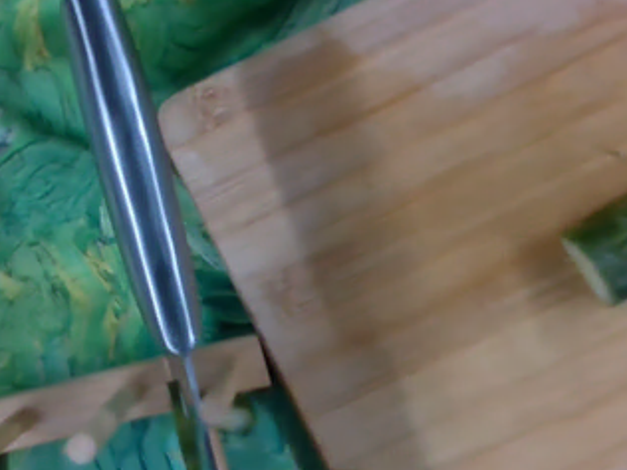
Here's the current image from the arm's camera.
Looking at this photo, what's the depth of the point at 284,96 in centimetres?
Close to 35.2 cm.

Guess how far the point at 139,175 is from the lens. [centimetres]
The camera is 27.3 cm from the point at 139,175.

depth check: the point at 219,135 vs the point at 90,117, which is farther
The point at 219,135 is farther.

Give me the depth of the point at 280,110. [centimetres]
35.2 cm, roughly.

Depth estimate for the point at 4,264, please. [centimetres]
The depth is 36.3 cm.

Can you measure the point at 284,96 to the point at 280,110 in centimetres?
roughly 0.6 cm

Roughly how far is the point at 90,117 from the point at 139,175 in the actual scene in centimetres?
Roughly 2.4 cm in a straight line.

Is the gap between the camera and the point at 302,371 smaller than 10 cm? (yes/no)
no

